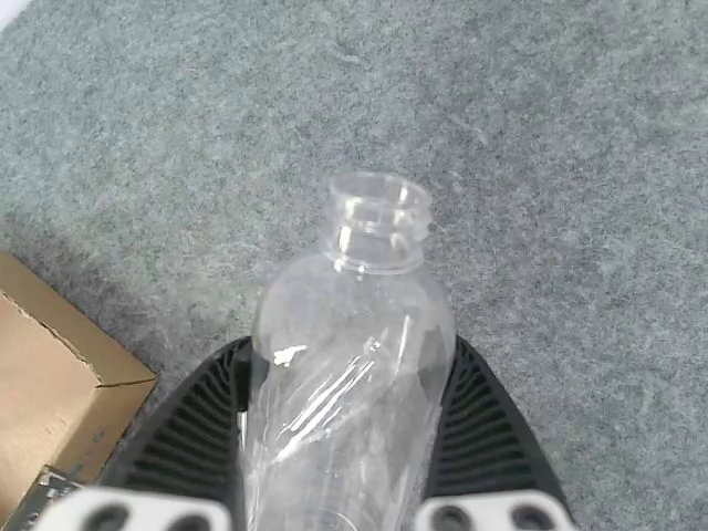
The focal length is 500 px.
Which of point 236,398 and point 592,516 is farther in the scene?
point 592,516

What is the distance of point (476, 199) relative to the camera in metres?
0.287

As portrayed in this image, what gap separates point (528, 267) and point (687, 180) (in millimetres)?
92

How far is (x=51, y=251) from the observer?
13.88 inches

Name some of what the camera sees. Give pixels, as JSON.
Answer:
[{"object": "open bottle", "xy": [354, 332]}]

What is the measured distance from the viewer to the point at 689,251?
0.258 m

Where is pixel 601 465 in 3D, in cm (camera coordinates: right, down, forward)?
(12.2, 10.2, 25.7)

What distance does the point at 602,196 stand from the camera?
271 millimetres

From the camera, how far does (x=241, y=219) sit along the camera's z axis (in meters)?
0.320

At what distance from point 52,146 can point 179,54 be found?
11.6 cm

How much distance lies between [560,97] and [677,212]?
3.47 inches

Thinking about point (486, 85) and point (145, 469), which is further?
point (486, 85)

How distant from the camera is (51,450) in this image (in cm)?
33.0

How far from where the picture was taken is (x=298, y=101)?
1.047 ft

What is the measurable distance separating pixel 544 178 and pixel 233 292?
19.8 cm

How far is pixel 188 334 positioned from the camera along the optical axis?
321mm

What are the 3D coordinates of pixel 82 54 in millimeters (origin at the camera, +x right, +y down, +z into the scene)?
(-204, -154, 362)

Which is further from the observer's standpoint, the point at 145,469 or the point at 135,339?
the point at 135,339
